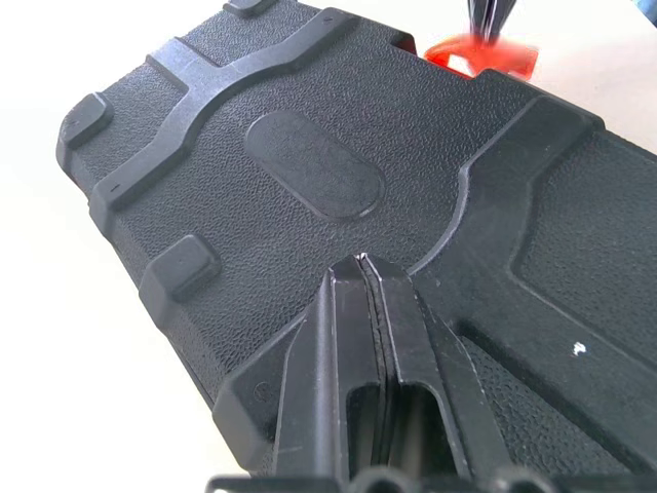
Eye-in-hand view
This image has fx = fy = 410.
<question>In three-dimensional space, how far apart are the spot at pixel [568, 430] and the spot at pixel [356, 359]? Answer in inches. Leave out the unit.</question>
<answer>2.4</answer>
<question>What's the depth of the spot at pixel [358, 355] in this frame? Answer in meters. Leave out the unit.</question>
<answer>0.061</answer>
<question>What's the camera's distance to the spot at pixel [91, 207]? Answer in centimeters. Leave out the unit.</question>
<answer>15.6</answer>
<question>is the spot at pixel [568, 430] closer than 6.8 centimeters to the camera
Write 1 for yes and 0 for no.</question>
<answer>0</answer>
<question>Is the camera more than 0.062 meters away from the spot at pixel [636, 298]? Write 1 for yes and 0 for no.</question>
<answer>1</answer>
